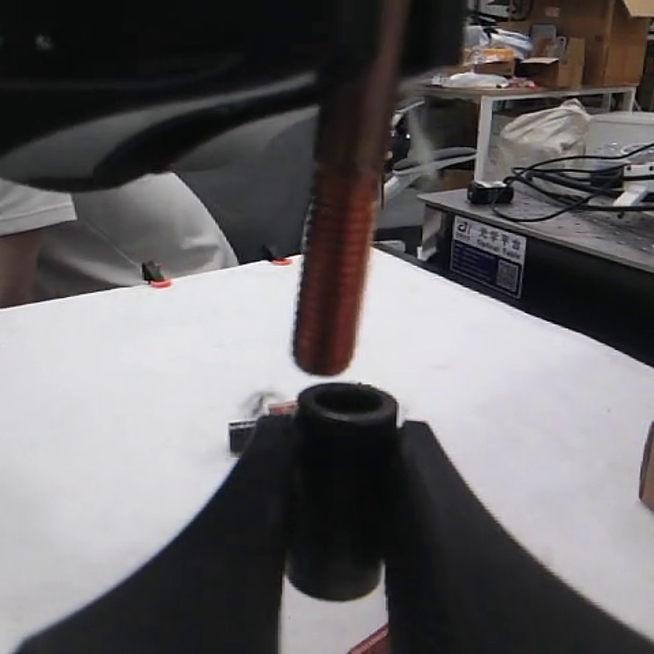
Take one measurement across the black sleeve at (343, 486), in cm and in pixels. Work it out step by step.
Actual span ~ 3.5 cm
Endpoints: (339, 601), (347, 384)
Apparent span = sqrt((347 - 339)**2 + (601 - 384)**2) = 217 px
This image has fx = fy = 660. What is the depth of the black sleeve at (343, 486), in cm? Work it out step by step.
Distance from the camera = focal length * actual span / apparent span = 660 * 3.5 / 217 = 10.6 cm
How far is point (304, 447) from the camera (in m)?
0.106
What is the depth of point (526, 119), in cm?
324.9
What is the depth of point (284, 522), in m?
0.086
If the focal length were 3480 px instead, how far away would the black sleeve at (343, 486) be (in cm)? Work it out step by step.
Distance from the camera = focal length * actual span / apparent span = 3480 * 3.5 / 217 = 56.1 cm
